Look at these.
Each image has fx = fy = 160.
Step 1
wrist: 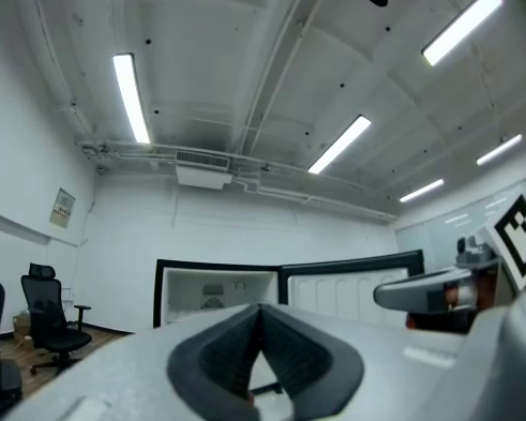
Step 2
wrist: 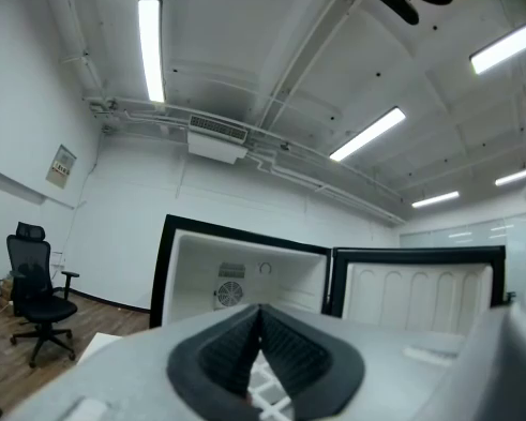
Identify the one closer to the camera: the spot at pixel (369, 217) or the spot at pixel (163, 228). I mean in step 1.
The spot at pixel (163, 228).
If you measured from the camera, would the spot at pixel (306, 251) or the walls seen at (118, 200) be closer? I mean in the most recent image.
Going with the spot at pixel (306, 251).
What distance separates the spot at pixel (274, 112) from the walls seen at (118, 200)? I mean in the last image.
approx 3.13 metres
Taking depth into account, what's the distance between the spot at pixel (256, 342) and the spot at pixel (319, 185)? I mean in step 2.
Best guess: 3.58 metres.
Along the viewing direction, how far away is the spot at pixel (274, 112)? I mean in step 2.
The camera is 2.51 metres from the spot at pixel (274, 112).
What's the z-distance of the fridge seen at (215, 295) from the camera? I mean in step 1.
0.63 metres or so.
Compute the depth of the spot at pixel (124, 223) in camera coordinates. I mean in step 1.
About 2.50 metres from the camera.
